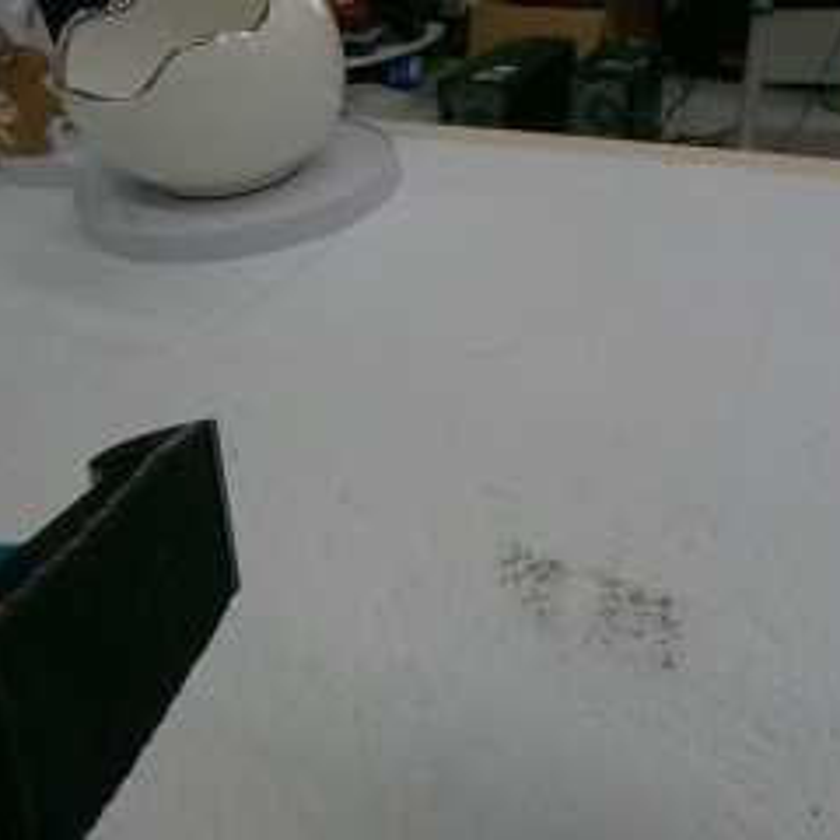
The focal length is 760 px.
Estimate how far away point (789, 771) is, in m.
0.157
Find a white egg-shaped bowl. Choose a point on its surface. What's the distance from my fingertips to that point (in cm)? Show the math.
Where the fingertips would meet: at (567, 463), depth ≈ 11.2 cm
White egg-shaped bowl: at (201, 82), depth ≈ 31.8 cm
Forward = object depth - fingertip depth = 31.8 - 11.2 = 20.6 cm
Right of the fingertips ≈ -13.7 cm
Down from the fingertips ≈ -14.8 cm
Straight-line distance = √(forward² + right² + down²) = √(20.6² + (-13.7)² + (-14.8)²) = 28.8 cm
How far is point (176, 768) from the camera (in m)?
0.164
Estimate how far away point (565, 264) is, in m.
0.330
